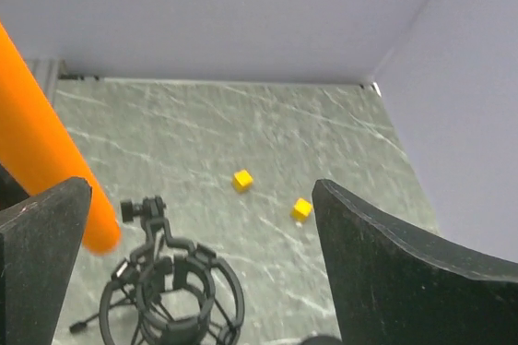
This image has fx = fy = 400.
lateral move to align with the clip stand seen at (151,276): 1.5 inches to the left.
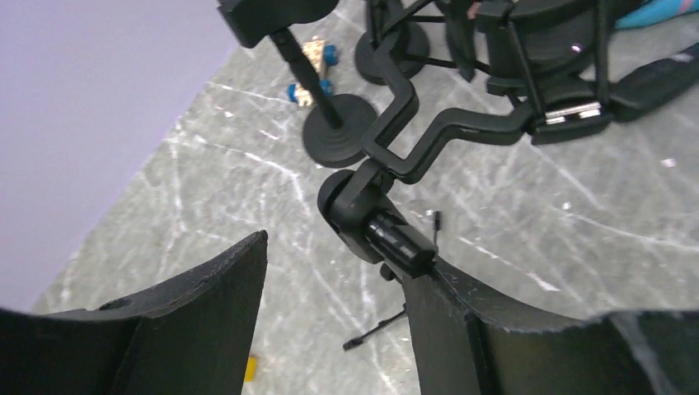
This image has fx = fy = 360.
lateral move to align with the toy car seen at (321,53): 1.5 inches to the left.
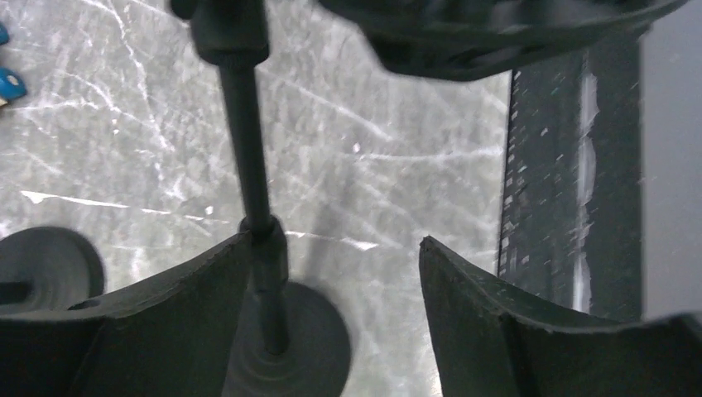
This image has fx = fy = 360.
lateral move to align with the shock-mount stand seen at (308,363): 1.1 inches to the left.
